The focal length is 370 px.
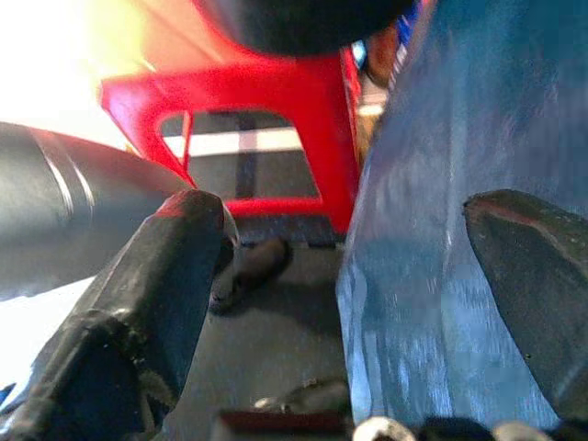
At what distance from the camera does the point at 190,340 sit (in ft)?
0.235

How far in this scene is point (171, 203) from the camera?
8.3 centimetres

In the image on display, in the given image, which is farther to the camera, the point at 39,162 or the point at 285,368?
the point at 285,368

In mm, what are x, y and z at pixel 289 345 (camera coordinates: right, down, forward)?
(-9, 251, 712)

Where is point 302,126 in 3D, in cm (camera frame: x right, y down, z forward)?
(1.0, -10.6, 44.6)

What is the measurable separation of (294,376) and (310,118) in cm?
48.7

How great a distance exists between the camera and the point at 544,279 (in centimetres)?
7.1

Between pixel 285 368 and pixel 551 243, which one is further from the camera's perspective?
pixel 285 368

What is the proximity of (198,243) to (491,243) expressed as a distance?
68mm

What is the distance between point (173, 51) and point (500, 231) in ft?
1.156

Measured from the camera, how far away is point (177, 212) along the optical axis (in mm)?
77

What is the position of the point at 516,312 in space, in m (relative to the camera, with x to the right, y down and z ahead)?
(0.048, 0.021, 0.080)

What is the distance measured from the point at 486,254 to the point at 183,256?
7.2 cm

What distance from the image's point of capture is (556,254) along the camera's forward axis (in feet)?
0.219

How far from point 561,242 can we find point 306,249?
710mm

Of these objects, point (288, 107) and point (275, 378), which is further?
point (275, 378)

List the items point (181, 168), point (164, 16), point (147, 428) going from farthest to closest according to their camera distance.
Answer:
point (181, 168) > point (164, 16) > point (147, 428)

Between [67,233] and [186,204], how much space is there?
0.174m

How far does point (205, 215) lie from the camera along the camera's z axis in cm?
8.4

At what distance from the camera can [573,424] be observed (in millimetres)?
69

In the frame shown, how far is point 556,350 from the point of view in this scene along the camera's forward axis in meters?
0.069

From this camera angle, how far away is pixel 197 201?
0.282 ft

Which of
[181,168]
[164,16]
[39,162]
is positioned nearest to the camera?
[39,162]
